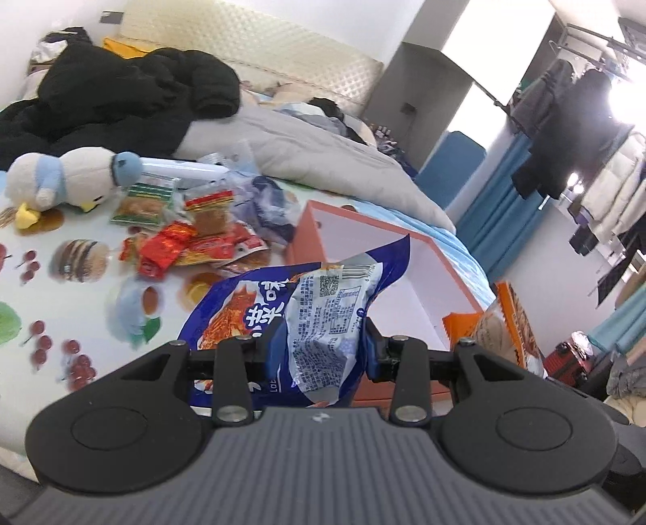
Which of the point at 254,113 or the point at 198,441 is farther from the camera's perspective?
the point at 254,113

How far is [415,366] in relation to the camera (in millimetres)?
80

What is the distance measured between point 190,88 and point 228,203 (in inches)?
19.05

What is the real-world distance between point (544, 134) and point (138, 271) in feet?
5.23

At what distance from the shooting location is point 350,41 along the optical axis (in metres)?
1.68

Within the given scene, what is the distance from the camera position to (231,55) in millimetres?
1507

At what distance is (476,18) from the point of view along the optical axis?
123.6 centimetres

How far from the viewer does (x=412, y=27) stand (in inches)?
63.44

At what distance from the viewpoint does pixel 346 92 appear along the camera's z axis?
1.86 meters

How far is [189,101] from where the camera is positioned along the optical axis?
26.84 inches

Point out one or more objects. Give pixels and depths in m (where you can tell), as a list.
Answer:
- open orange box (408,278)
- blue snack bag (319,319): 0.134 m
- fruit-print cloth (81,291): 0.308 m
- plush penguin (69,178): 0.339 m

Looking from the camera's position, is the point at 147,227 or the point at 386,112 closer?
the point at 147,227

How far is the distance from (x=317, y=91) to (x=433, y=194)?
1020mm

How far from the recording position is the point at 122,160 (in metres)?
0.40

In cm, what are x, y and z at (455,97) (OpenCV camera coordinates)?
(89.6, -106.1, 170.8)

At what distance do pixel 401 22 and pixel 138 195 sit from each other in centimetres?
212.1

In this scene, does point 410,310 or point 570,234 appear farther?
point 570,234

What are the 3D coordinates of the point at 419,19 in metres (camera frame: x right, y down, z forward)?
(0.663, -1.621, 1.539)
